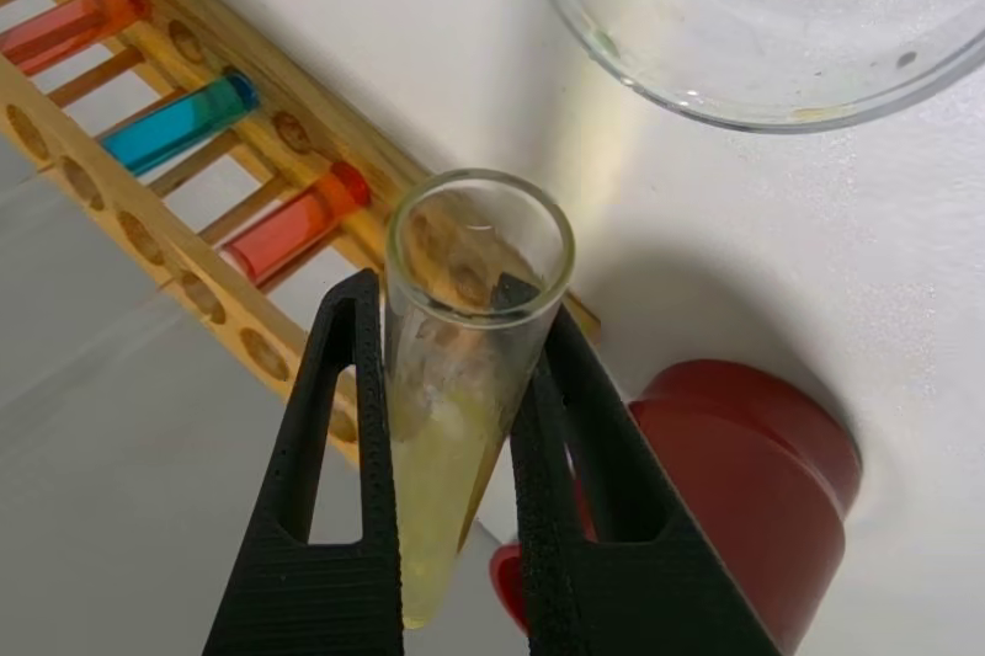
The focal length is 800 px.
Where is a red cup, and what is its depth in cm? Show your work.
Pixel: (759, 457)
Edge pixels: (697, 361), (833, 573)
Apparent size = √((833 − 697)² + (573 − 361)²) = 252 px
Physical size ≈ 6.9 cm
Distance from the camera = focal length × physical size / apparent size = 800 × 6.9 / 252 = 21.9 cm
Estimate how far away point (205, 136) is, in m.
0.294
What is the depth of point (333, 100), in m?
0.286
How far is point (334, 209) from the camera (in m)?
0.287
